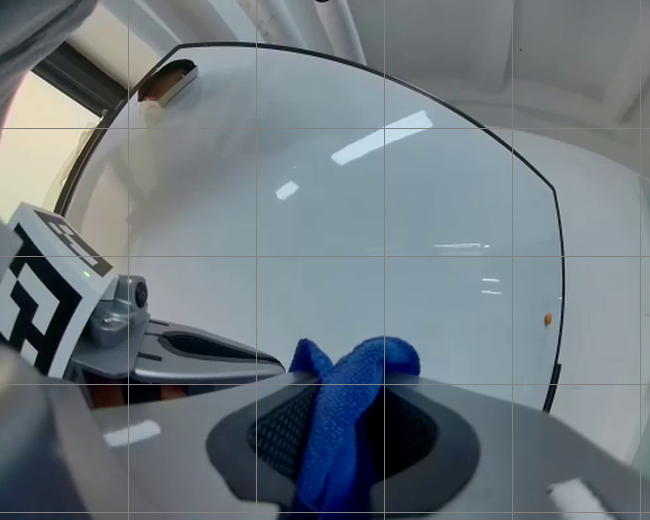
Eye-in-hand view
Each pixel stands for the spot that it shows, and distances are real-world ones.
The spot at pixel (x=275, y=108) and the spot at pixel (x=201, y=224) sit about 24cm from each other.
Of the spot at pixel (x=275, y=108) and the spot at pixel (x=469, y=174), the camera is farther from the spot at pixel (x=469, y=174).
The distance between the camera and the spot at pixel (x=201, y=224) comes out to 29cm.
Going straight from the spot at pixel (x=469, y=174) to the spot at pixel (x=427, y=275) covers 27cm.
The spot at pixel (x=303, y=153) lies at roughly 31cm from the camera.
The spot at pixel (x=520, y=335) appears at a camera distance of 31cm.
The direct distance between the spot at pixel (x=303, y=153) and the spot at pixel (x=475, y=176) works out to 38cm.
